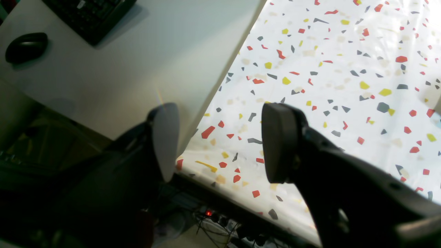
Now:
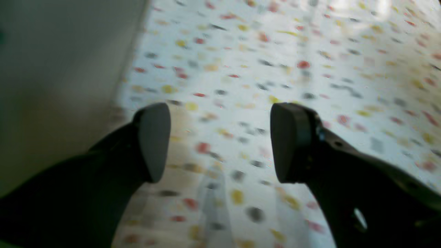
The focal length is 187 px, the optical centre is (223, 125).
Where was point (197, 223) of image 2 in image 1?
hidden
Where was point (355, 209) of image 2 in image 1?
on the gripper
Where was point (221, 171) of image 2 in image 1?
hidden
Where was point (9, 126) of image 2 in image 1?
[154, 77]
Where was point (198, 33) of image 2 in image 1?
[301, 25]
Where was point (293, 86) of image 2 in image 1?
[388, 78]
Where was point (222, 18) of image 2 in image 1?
[324, 14]
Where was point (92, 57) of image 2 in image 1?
[214, 37]
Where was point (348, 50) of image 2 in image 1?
out of view
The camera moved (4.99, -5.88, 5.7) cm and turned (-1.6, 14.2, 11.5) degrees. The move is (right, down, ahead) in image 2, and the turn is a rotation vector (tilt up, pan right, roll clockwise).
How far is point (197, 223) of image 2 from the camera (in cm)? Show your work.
Same point in image 1: hidden, so can't triangulate
Estimated depth ≈ 18.6 cm
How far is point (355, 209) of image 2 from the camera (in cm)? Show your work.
Same point in image 1: it moves with the camera, so can't triangulate
Estimated depth ≈ 6.3 cm
